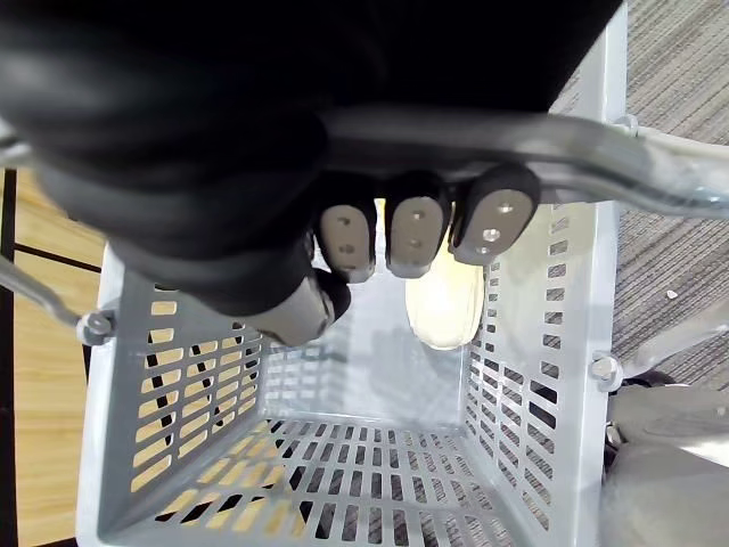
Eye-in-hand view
**Question:** I want to know how far the basket located at (x=171, y=433) is from the camera. (Unit: centimeters) No need to be exact. Leave out the unit.
**Answer:** 23

**Question:** What's the distance from my viewpoint to the spot at pixel (x=687, y=185)? (Unit: centimeters) No need to be exact. Leave out the unit.
**Answer:** 7

**Question:** Quick one: depth of the spot at pixel (x=534, y=166)? (Unit: centimeters) No need to be exact. Leave out the unit.
**Answer:** 7

**Question:** Report the depth value at the spot at pixel (x=265, y=271). (Unit: centimeters) No need to be exact. Leave out the unit.
**Answer:** 7

**Question:** I'd like the distance from the camera to the spot at pixel (x=473, y=119). (Unit: centimeters) No need to be exact. Leave out the unit.
**Answer:** 6

**Question:** Is the spot at pixel (x=709, y=514) less than 7 centimeters out from the lens?
**Answer:** no

**Question:** How far is the spot at pixel (x=439, y=238) from where the picture was taken? (Unit: centimeters) No need to be exact. Leave out the unit.
**Answer:** 8

**Question:** the camera and the spot at pixel (x=251, y=484) less than 10 centimeters apart?
**Answer:** no

